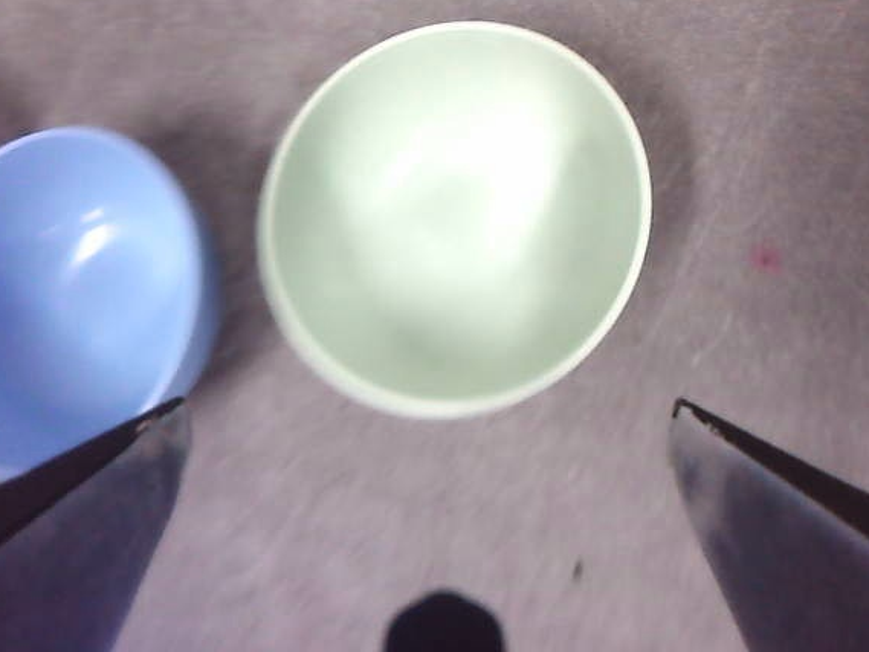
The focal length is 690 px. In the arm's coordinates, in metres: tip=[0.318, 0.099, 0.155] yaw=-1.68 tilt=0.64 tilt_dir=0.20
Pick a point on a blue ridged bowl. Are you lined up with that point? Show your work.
Blue ridged bowl: at (63, 293)
Where the gripper would land if lowered straight down: (511, 433)
Error right in the image ≈ -0.209 m
Error up in the image ≈ 0.064 m
Image right, in the arm's axes = (cos(yaw), sin(yaw)) = (cos(-1.68), sin(-1.68)) = (-0.109, -0.994)
Image up, in the arm's axes = (-sin(yaw), cos(yaw)) = (0.994, -0.109)
Move = error right × image right + error up × image up = -0.209 × (-0.109, -0.994) + 0.064 × (0.994, -0.109) = (0.086, 0.201) m
New position = tip + move = (0.318, 0.099) + (0.086, 0.201) = (0.404, 0.300) m
Distance to move = √(0.086² + 0.201²) = 0.219 m
Lined up (within 0.02 m)? 0.219 ≥ 0.02, so no
